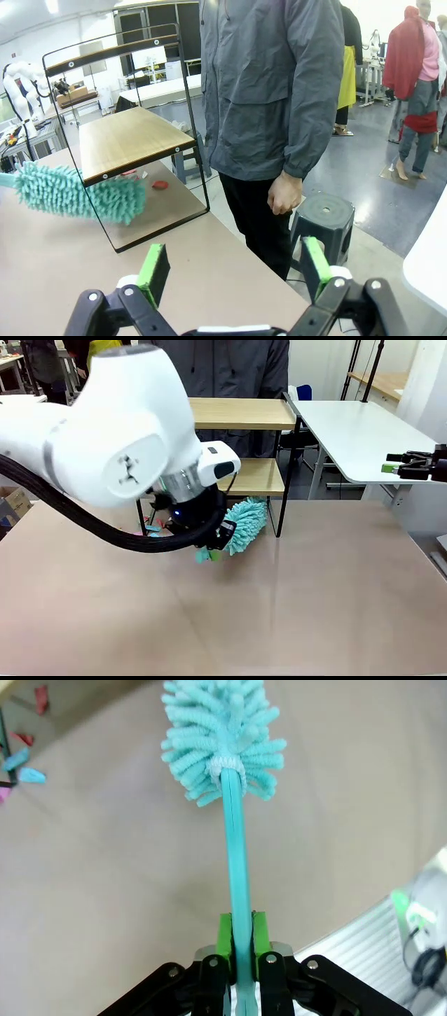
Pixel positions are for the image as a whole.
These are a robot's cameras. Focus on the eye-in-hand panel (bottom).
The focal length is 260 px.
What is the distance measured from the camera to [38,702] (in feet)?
0.877

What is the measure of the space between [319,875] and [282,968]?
25.9 cm

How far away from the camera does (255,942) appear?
11.7cm

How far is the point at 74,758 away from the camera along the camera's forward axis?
285 millimetres

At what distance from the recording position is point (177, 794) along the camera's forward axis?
304mm

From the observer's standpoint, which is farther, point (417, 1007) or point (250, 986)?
point (417, 1007)

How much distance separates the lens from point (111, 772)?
0.293 metres

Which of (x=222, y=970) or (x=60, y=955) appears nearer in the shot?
(x=222, y=970)

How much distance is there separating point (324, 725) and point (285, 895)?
0.775ft

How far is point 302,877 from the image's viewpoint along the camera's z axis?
12.96 inches

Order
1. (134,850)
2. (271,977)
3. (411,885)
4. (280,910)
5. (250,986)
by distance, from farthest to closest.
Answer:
1. (411,885)
2. (280,910)
3. (134,850)
4. (250,986)
5. (271,977)

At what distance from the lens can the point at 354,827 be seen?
0.329m

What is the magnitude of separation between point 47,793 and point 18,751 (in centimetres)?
9.3

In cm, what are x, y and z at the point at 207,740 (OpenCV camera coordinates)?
(-0.9, -6.1, 13.9)

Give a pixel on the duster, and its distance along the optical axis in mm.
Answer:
(222,734), 140 mm

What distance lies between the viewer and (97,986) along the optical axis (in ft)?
1.049

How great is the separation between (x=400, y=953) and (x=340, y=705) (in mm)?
606

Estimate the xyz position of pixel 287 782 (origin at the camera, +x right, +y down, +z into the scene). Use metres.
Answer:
(0.080, -0.083, 0.314)
